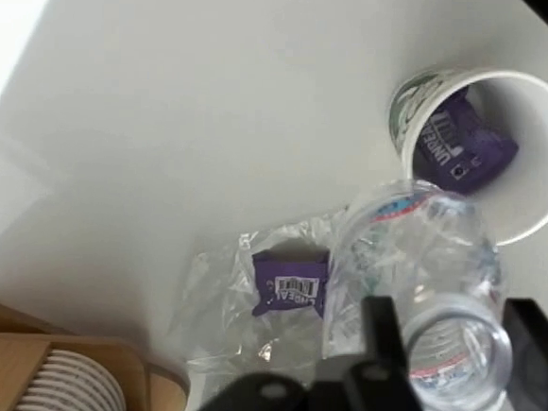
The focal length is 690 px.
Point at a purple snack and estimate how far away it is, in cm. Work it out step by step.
Location: (292, 279)
Edge pixels: (290, 308), (291, 256)
Span in pixels = √((291 − 290)² + (308 − 256)²) = 52 px
True span ≈ 3.8 cm
Depth = focal length × true span / span in pixels = 690 × 3.8 / 52 = 50.4 cm
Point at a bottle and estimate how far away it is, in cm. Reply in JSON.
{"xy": [435, 248], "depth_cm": 19.2}
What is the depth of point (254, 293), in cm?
49.8
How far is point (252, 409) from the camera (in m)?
0.11
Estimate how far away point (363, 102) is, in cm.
44.8
